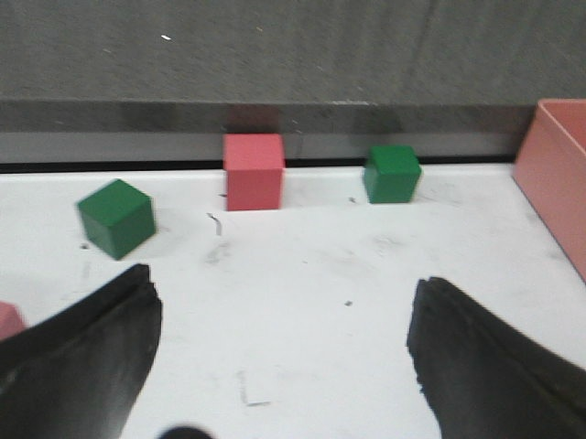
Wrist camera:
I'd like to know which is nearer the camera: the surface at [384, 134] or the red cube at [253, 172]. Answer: red cube at [253, 172]
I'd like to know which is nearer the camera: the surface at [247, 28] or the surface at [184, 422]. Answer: surface at [184, 422]
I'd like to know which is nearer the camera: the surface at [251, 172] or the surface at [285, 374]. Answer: surface at [285, 374]
